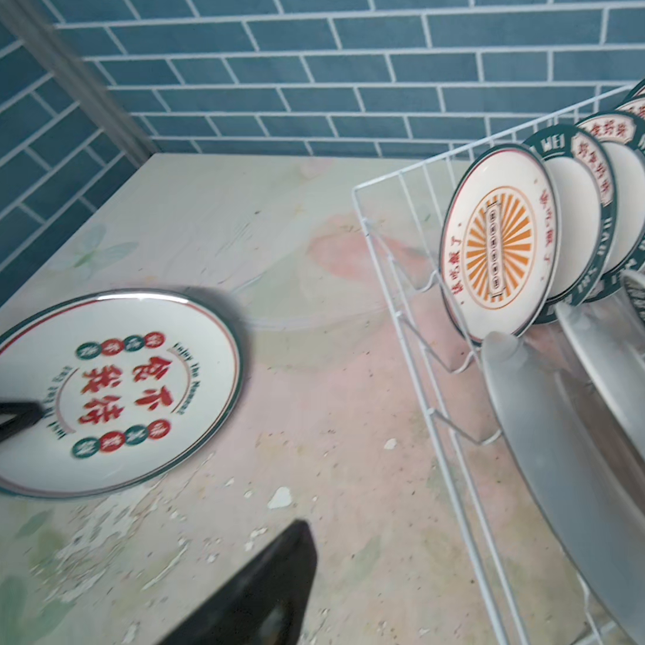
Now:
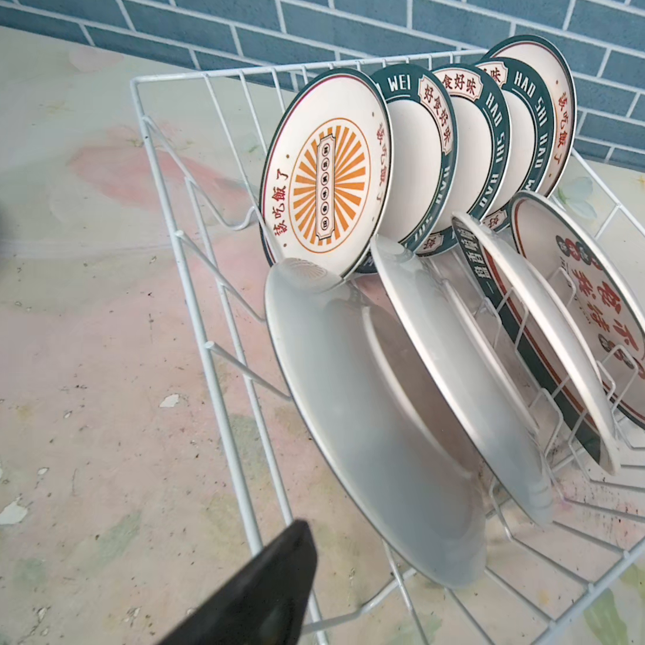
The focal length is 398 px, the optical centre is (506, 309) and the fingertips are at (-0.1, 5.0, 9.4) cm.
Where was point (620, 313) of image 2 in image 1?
out of view
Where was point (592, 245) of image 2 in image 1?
out of view
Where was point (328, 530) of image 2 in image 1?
[522, 571]
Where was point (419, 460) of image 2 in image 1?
[617, 517]
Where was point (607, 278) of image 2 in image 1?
out of view
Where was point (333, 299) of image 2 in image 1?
[523, 362]
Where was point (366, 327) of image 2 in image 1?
[560, 390]
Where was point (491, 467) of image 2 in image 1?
out of view
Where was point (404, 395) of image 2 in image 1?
[596, 448]
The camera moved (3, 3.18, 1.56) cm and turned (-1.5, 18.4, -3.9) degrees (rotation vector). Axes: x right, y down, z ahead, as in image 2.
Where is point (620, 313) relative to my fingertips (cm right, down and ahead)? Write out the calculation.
Same point in image 1: out of view, so can't triangulate
Depth ≈ 26.8 cm
Right of the camera = (x - centre x) × depth / focal length = (620 - 506) × 26.8 / 398 = 7.7 cm
Down from the camera = (y - centre y) × depth / focal length = (313 - 309) × 26.8 / 398 = 0.3 cm
From the fingertips = (right, down, depth) - fingertips = (7.7, 0.3, 26.8) - (-0.1, 5.0, 9.4) = (7.8, -4.7, 17.4) cm
If I closed now, would that point be between the fingertips? no
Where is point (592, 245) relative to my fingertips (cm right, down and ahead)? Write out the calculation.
Same point in image 1: out of view, so can't triangulate
Depth ≈ 24.0 cm
Right of the camera ≈ 5.2 cm
Down from the camera ≈ -3.6 cm
From the fingertips = (right, down, depth) - fingertips = (5.2, -3.6, 24.0) - (-0.1, 5.0, 9.4) = (5.3, -8.6, 14.6) cm
If I closed now, would that point be between the fingertips? no
